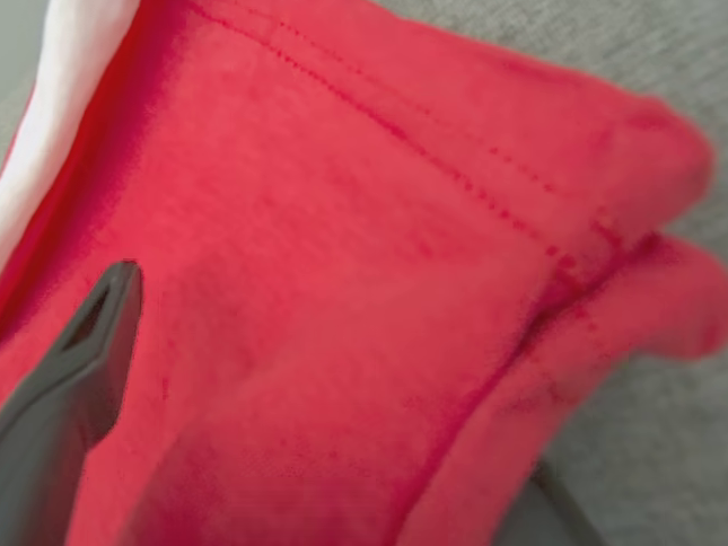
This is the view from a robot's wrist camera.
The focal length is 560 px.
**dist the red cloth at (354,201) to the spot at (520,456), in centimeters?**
Roughly 4.4 cm.

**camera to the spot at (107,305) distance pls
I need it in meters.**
Close to 0.087 m.

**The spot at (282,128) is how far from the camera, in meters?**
0.106 m.

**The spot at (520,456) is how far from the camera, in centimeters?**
Roughly 7.3 cm.

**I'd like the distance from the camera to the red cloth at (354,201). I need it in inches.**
3.7 in or so.

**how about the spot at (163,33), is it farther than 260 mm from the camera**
no

